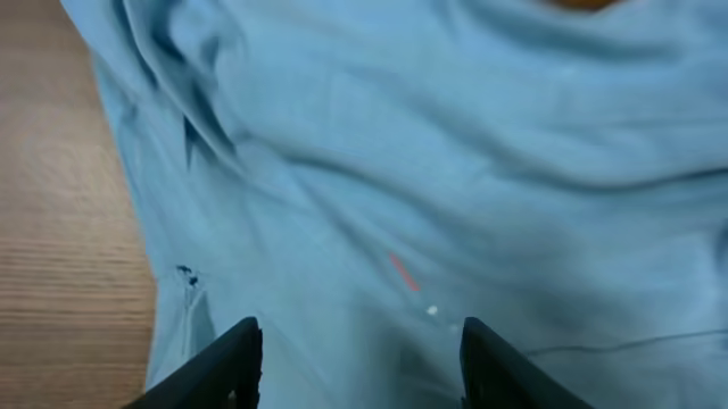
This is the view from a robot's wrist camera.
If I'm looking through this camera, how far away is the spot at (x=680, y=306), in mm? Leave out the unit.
219
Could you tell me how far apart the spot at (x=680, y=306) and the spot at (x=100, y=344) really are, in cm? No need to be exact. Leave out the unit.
32
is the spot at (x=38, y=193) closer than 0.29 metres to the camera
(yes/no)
yes
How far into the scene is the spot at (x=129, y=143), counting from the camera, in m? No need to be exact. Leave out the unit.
0.18
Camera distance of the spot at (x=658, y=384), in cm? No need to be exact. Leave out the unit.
21
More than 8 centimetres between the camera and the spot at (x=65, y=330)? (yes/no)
yes
